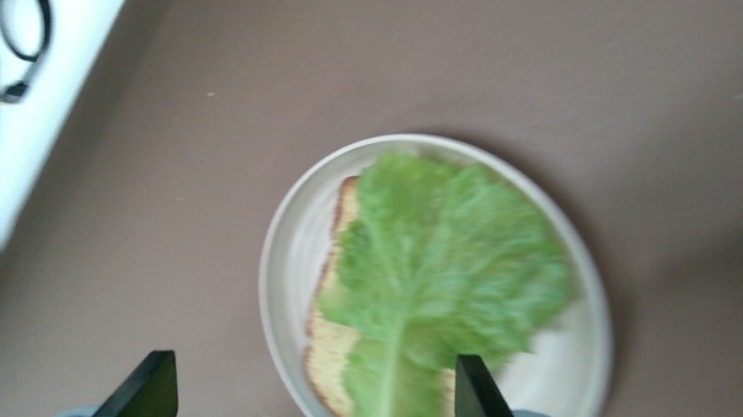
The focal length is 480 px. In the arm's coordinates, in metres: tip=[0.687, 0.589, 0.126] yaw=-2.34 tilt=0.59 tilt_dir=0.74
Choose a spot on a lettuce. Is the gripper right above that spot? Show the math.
Lettuce: pixel (454, 268)
Where the gripper would land: (421, 301)
Offset right in the picture ≈ 0.014 m
Offset up in the picture ≈ 0.016 m
Picture right, in the arm's axes = (cos(yaw), sin(yaw)) = (cos(-2.34), sin(-2.34)) = (-0.696, -0.718)
Picture up, in the arm's axes = (-sin(yaw), cos(yaw)) = (0.718, -0.696)
Move = offset right × picture right + offset up × picture up = 0.014 × (-0.696, -0.718) + 0.016 × (0.718, -0.696) = (0.002, -0.021) m
New position = tip + move = (0.687, 0.589) + (0.002, -0.021) = (0.689, 0.568) m
Length of the move = √(0.002² + (-0.021)²) = 0.021 m
Lined up (within 0.02 m)? 0.021 ≥ 0.02, so no
